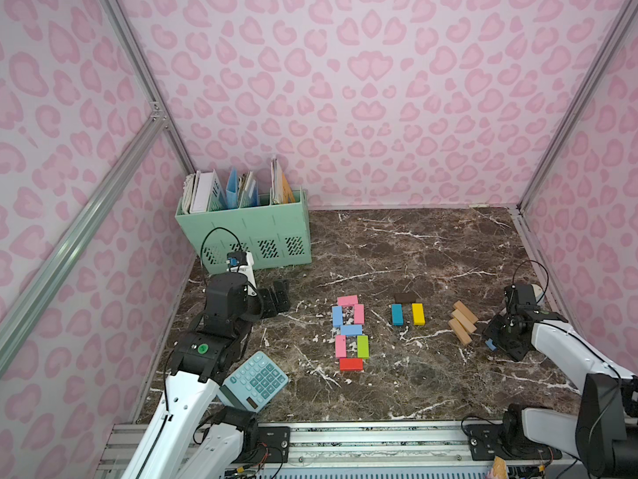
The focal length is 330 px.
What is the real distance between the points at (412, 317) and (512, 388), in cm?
29.8
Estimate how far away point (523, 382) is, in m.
0.839
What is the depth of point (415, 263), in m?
1.079
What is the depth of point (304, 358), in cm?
88.4
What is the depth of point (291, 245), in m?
1.001
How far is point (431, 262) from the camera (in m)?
1.082
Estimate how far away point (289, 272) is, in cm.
106.2
